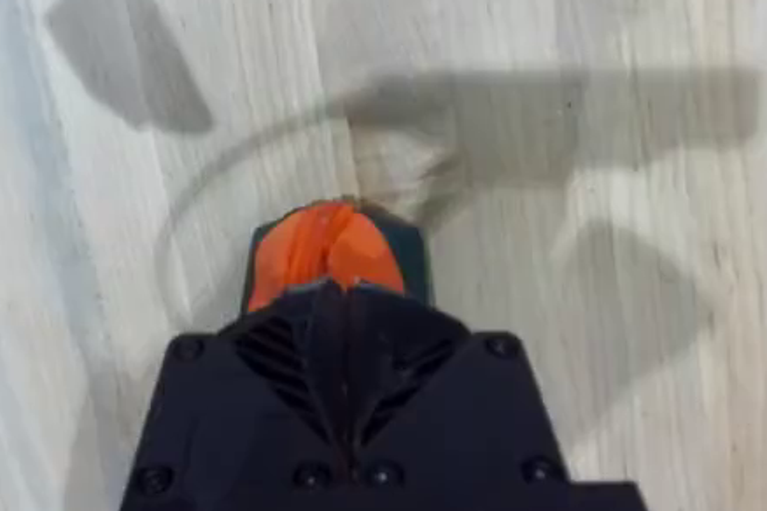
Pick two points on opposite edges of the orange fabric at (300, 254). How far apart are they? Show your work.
True span ≈ 4.6 cm
Edge pixels: (253, 261), (385, 243)
Span in pixels = √((385 - 253)² + (261 - 243)²) = 133 px
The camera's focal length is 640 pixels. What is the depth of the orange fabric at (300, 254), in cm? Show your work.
Depth = focal length · true span / span in pixels = 640 · 4.6 / 133 = 22.1 cm
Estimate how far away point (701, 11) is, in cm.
25.1
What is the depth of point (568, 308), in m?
0.284
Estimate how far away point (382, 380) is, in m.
0.161
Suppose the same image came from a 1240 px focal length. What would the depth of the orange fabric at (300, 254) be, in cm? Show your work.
Depth = focal length · true span / span in pixels = 1240 · 4.6 / 133 = 42.9 cm
